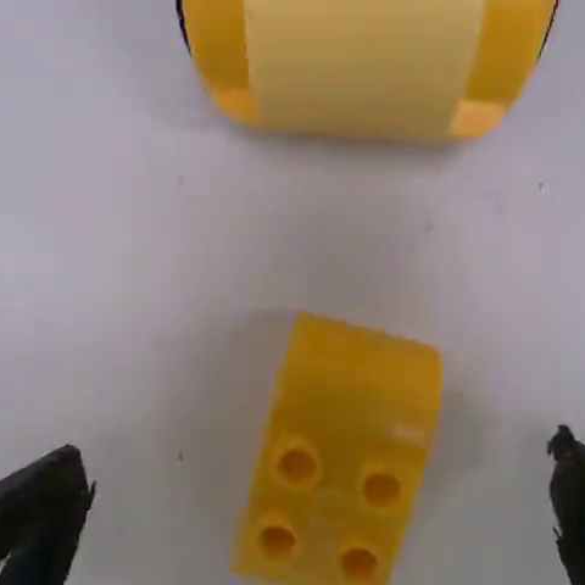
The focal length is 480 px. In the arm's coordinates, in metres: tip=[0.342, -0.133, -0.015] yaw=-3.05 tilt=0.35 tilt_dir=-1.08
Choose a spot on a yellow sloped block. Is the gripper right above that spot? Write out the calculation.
Yellow sloped block: at (344, 451)
Going straight down, the gripper lands at: (320, 469)
Offset right in the image ~ 0.006 m
Offset up in the image ~ 0.009 m
Image right, in the arm's axes = (cos(yaw), sin(yaw)) = (cos(-3.05), sin(-3.05)) = (-0.996, -0.091)
Image up, in the arm's axes = (-sin(yaw), cos(yaw)) = (0.091, -0.996)
Move = offset right * image right + offset up * image up = 0.006 * (-0.996, -0.091) + 0.009 * (0.091, -0.996) = (-0.005, -0.010) m
New position = tip + move = (0.342, -0.133) + (-0.005, -0.010) = (0.337, -0.143) m
Distance to move = sqrt((-0.005)**2 + (-0.010)**2) = 0.011 m
Lined up (within 0.02 m)? 0.011 < 0.02, so yes
